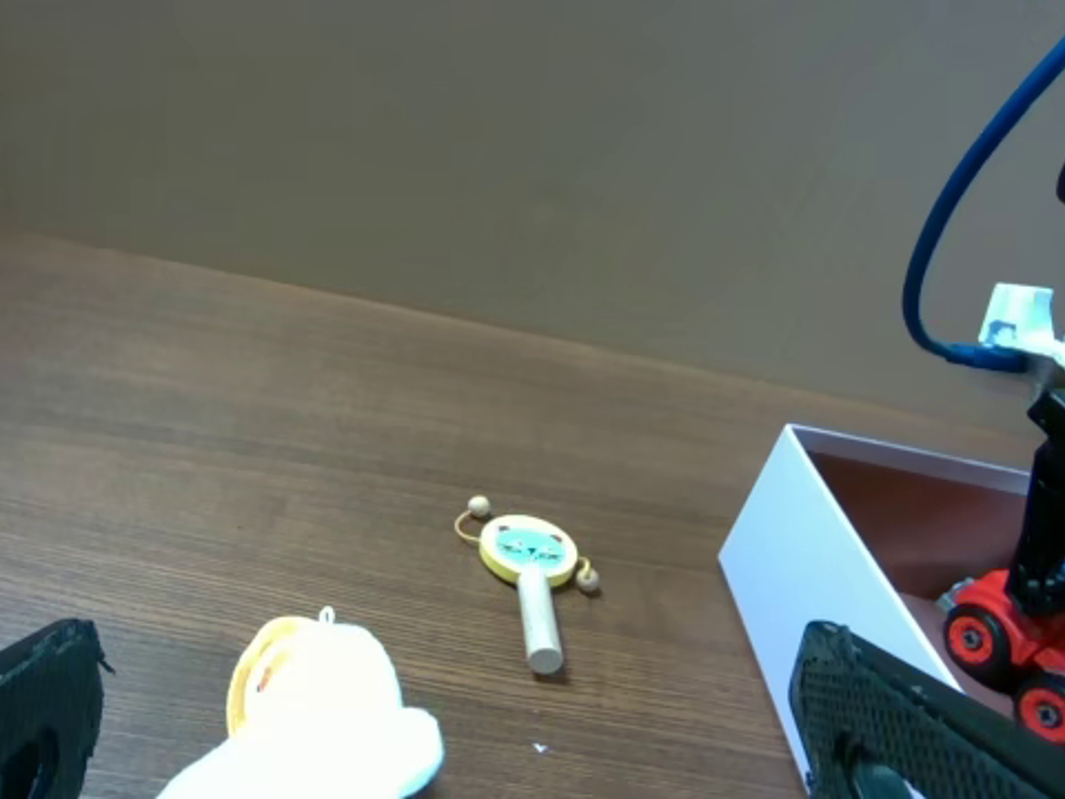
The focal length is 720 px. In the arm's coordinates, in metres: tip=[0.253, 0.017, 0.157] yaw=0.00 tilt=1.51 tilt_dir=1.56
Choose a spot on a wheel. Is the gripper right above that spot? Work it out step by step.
Wheel: pixel (1055, 706)
Going straight down, the gripper lands: below the image
Error right in the image: about 0.300 m
Error up in the image: about 0.142 m
Image right, in the arm's axes = (cos(yaw), sin(yaw)) = (cos(0.00), sin(0.00)) = (1.000, 0.000)
Image up, in the arm's axes = (-sin(yaw), cos(yaw)) = (0.000, 1.000)
Move = error right * image right + error up * image up = 0.300 * (1.000, 0.000) + 0.142 * (0.000, 1.000) = (0.300, 0.142) m
New position = tip + move = (0.253, 0.017) + (0.300, 0.142) = (0.553, 0.159) m
Distance to move = sqrt(0.300^2 + 0.142^2) = 0.332 m
Lined up (within 0.02 m)? 0.332 >= 0.02, so no
